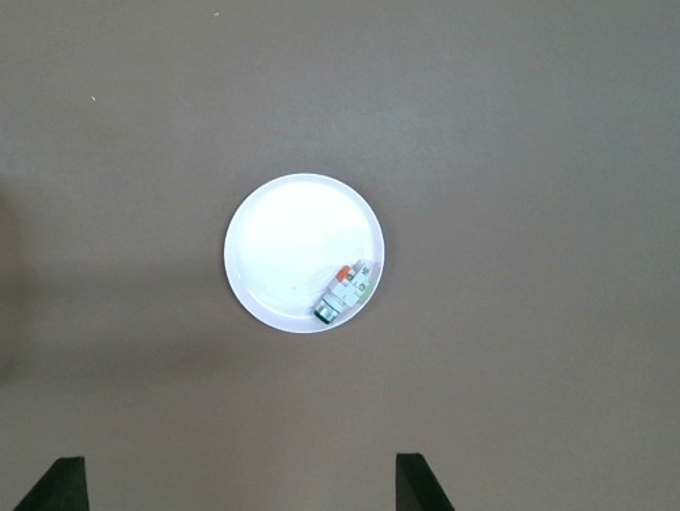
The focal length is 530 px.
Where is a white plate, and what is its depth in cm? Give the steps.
Position in the image: (304, 224)
Opposite edges: (224, 253), (383, 253)
Apparent size = 383 - 224 = 159 px
True size ~ 18.4 cm
Distance = focal length * true size / apparent size = 530 * 18.4 / 159 = 61.3 cm
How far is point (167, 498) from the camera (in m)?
0.667
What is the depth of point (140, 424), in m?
0.651
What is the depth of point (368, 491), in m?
0.668
